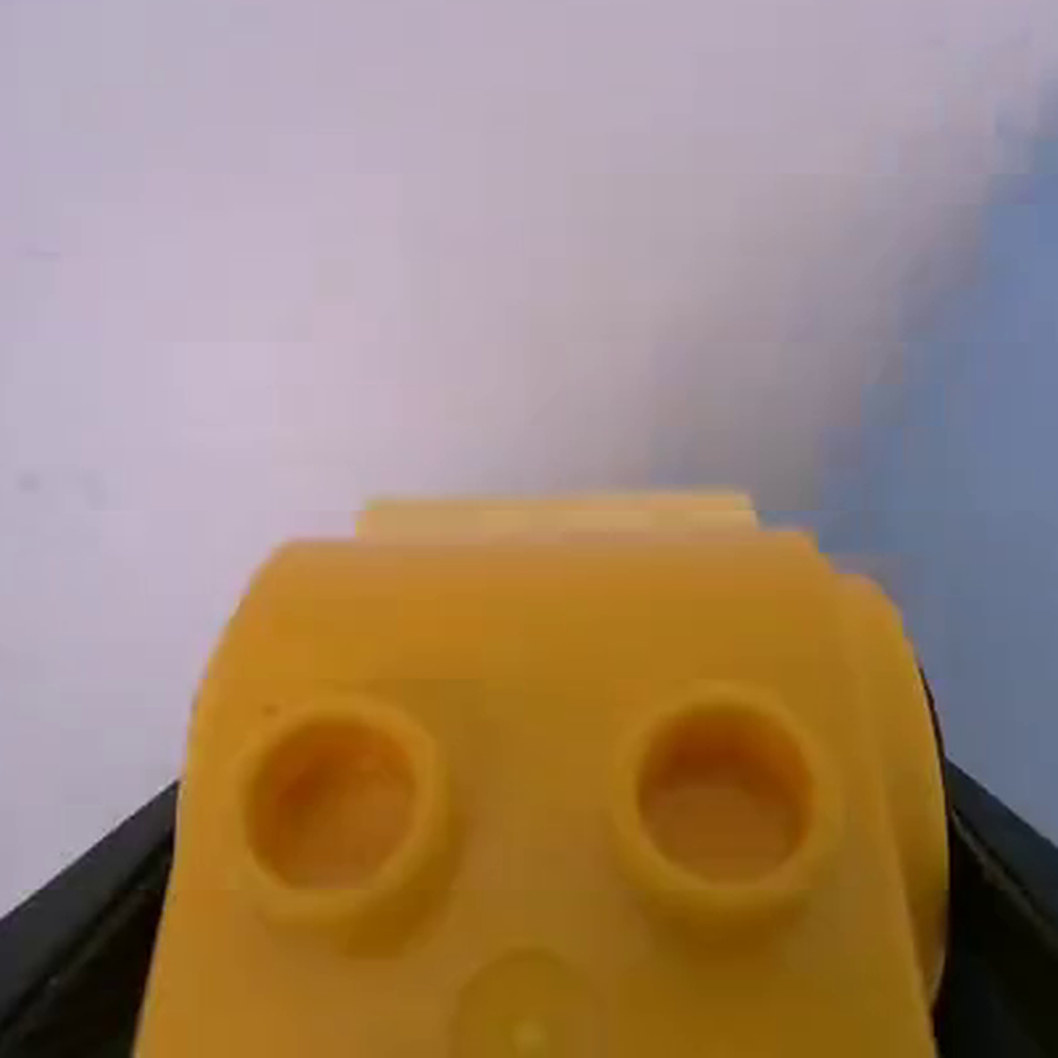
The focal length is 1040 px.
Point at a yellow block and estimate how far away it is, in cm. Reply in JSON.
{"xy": [543, 930], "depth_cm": 5.5}
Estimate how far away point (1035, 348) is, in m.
0.16
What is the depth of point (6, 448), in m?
0.16
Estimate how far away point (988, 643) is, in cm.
15.4
